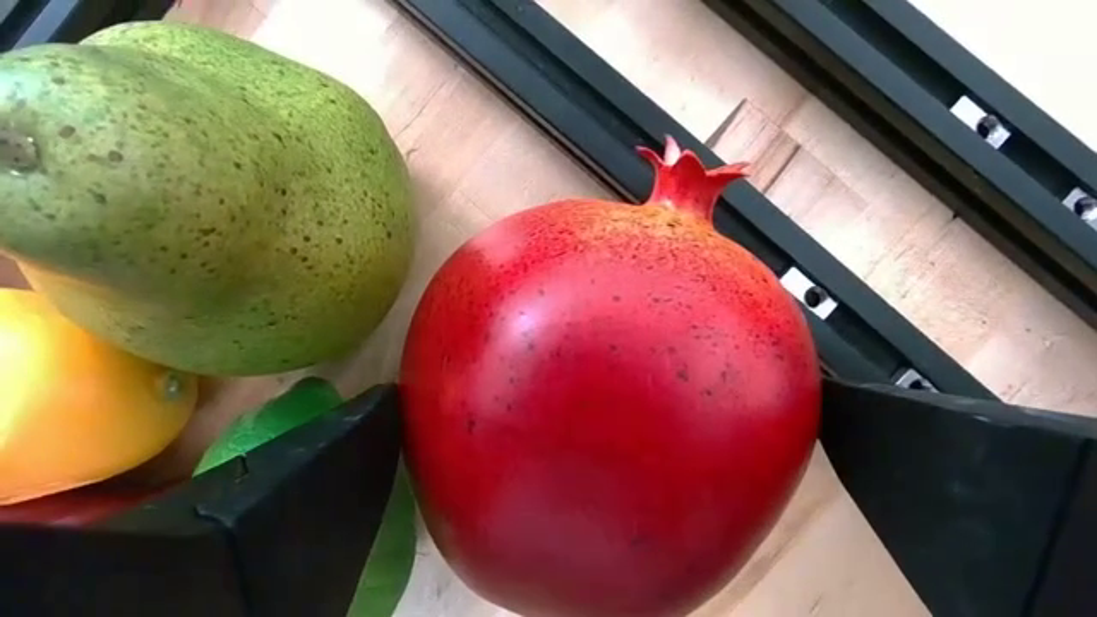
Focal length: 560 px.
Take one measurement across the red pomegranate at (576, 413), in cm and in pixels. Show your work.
Physical size: about 7.2 cm
Edges: (412, 477), (806, 325)
Size in pixels = sqrt((806 - 412)^2 + (477 - 325)^2) = 422 px
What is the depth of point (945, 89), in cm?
12.9
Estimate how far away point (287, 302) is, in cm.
10.3
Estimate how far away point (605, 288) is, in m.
0.084
